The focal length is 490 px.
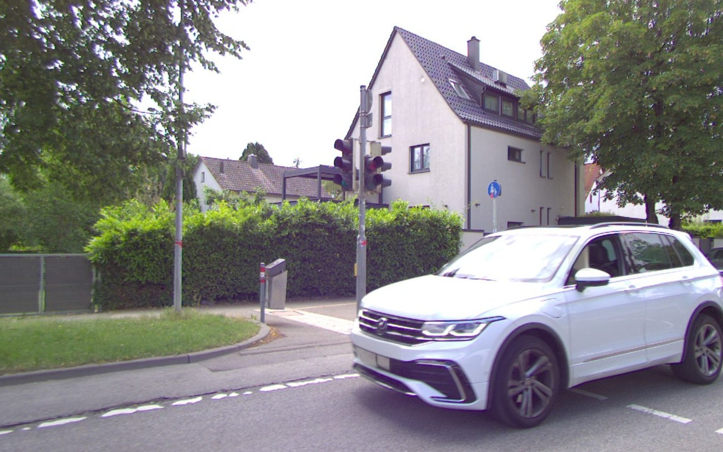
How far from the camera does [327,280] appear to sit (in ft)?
46.8

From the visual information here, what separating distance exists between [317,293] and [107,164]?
24.7 ft

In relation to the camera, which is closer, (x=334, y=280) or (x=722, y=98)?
(x=334, y=280)

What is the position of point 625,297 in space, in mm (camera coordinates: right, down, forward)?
(2461, 641, 4752)

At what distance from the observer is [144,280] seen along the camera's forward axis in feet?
43.7

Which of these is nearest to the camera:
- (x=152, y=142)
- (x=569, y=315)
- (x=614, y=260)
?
(x=569, y=315)

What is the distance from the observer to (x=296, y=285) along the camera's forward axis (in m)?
14.1

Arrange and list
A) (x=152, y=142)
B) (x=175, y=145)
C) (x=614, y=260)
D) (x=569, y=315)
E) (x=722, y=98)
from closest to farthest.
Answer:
(x=569, y=315) → (x=614, y=260) → (x=152, y=142) → (x=175, y=145) → (x=722, y=98)

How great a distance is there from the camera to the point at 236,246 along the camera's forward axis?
1348 cm

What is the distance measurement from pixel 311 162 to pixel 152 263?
32.8ft

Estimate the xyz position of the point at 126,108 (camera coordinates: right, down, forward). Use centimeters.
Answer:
(-414, -198, 845)

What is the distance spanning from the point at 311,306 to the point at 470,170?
41.1ft

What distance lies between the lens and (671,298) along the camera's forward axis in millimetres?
5096

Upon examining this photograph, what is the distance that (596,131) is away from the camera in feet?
73.3

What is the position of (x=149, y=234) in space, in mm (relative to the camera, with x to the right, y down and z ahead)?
(-5710, 218, 12920)

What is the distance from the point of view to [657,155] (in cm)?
1996

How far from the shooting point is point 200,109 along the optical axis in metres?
8.44

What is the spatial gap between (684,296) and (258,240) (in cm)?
1039

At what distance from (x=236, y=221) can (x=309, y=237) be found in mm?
2082

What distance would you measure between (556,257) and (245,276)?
925 centimetres

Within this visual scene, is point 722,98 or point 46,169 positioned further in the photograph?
point 722,98

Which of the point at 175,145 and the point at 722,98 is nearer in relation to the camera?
the point at 175,145

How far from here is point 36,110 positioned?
21.2 ft
